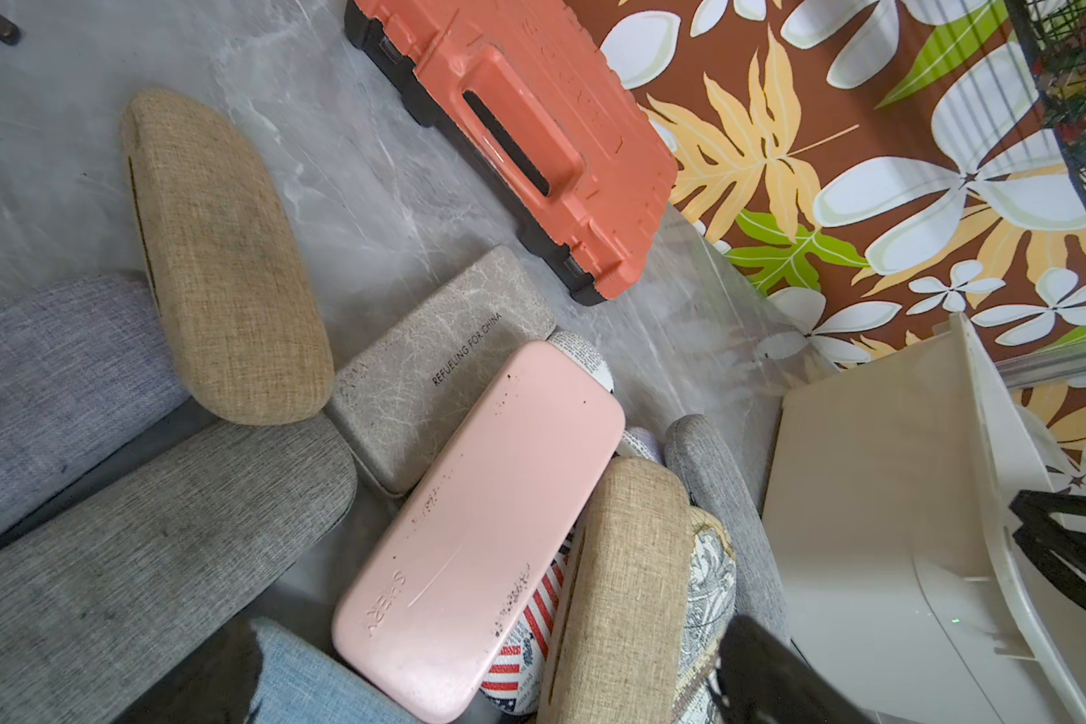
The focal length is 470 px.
- What's the minimum gripper opening that fits around the pink case seen at [442, 589] in centimetres? Answer in JSON.
- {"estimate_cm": 7.0}
- How far is the pink case seen at [442, 589] from me, looking through this camera in centimetres? Answer in JSON.
- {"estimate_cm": 20.6}
